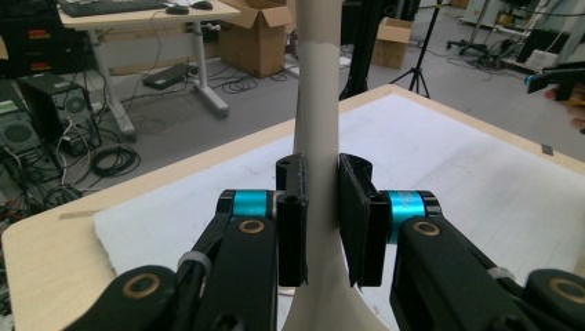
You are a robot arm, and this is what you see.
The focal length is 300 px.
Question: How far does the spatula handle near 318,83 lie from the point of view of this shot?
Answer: 3.7 in.

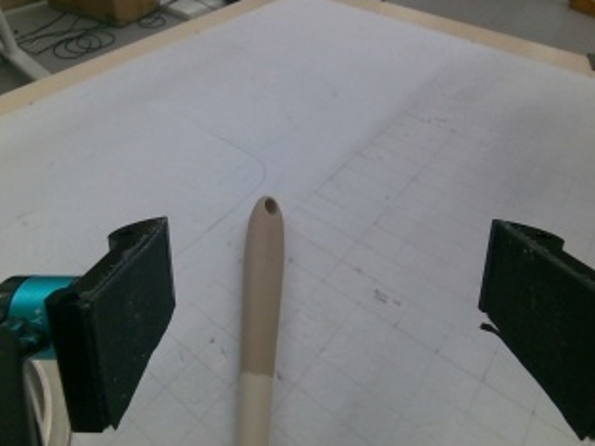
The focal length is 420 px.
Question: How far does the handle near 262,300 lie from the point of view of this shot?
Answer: 8.5 in.

